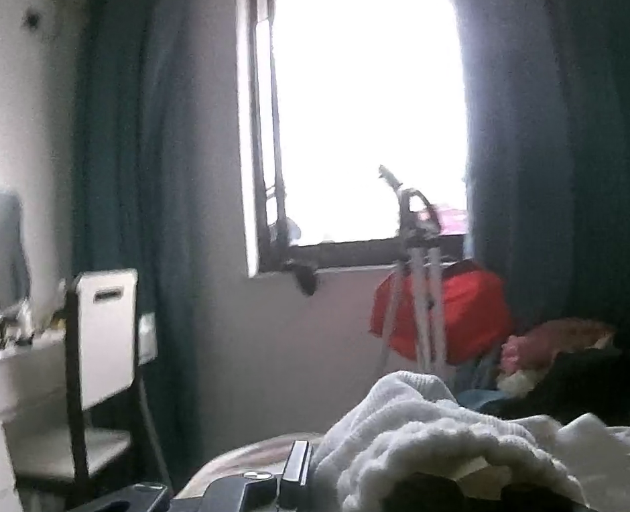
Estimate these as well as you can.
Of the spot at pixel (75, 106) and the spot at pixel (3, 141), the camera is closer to the spot at pixel (3, 141).
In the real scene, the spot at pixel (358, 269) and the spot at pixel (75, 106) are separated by 1.4 m, point to point.
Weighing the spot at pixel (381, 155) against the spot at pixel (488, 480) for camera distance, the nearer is the spot at pixel (488, 480).
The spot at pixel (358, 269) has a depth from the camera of 1.8 m.
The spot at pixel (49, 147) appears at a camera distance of 1.8 m.
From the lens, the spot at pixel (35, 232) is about 1.7 m away.
